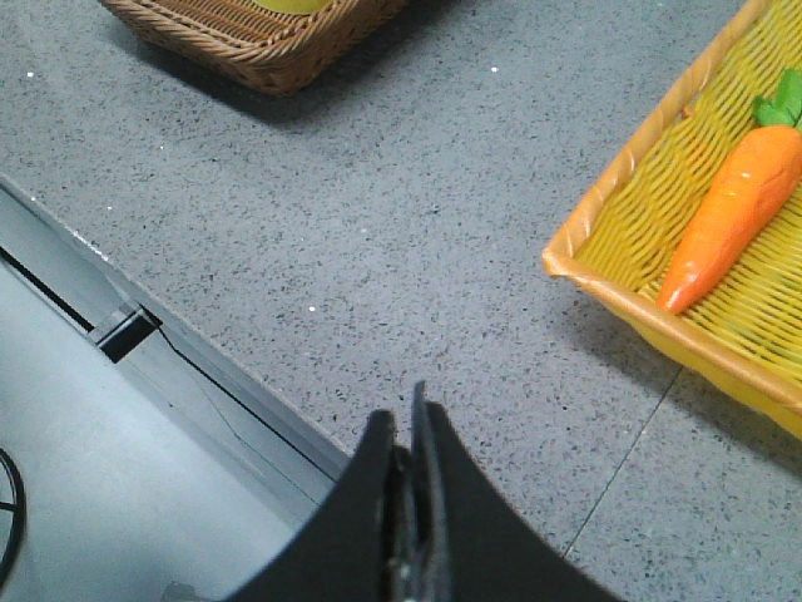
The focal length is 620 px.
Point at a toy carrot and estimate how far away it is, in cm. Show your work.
Pixel: (758, 176)
Endpoints: (714, 180), (774, 213)
Size in the image = √((774 − 714)² + (213 − 180)²) = 68 px
Real size ≈ 3.5 cm
Depth = focal length × real size ÷ size in the image = 620 × 3.5 ÷ 68 = 31.9 cm
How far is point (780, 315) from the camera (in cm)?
31.8
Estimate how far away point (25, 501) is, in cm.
117.8
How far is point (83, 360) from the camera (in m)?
1.345
